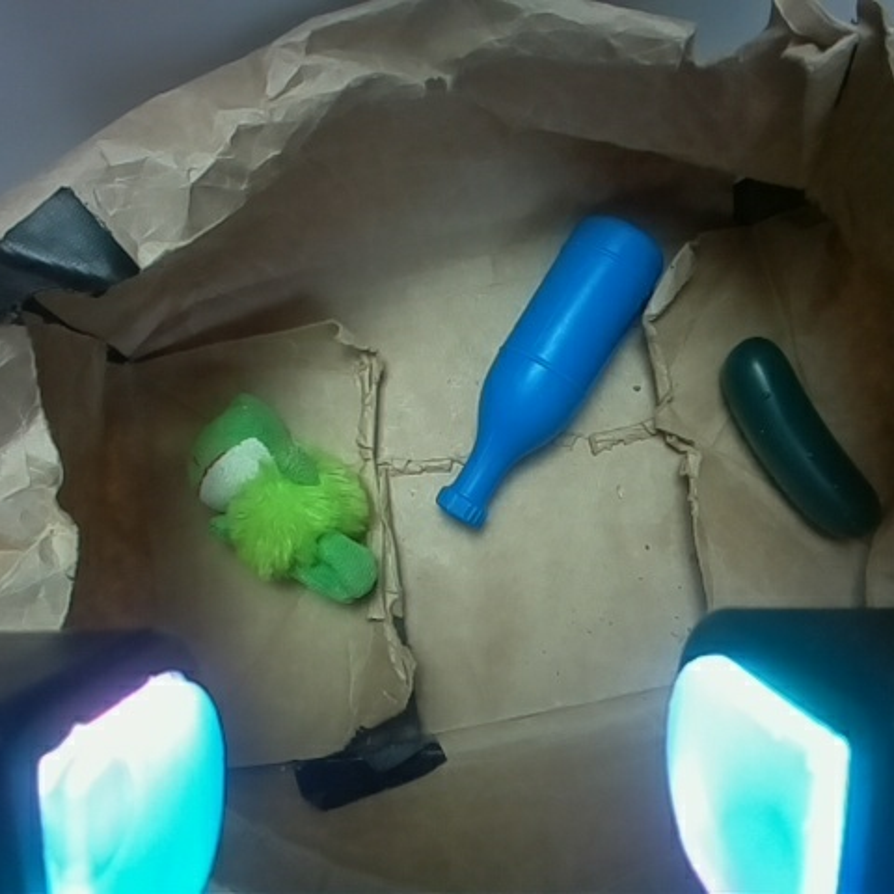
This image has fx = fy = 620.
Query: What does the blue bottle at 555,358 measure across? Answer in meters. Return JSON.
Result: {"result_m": 0.031}
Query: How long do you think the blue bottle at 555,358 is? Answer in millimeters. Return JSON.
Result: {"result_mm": 109}
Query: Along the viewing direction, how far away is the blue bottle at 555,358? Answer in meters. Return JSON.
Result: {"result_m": 0.195}
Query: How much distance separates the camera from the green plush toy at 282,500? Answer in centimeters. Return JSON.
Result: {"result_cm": 18.8}
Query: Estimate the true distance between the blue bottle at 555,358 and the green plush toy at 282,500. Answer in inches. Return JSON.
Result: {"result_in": 3.8}
